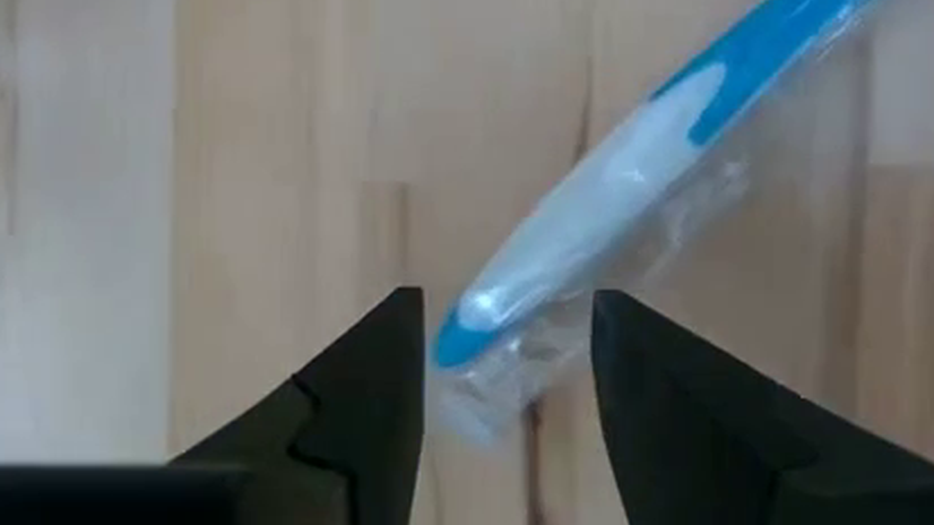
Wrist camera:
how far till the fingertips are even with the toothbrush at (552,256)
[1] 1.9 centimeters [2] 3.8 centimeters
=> [1] 1.9 centimeters
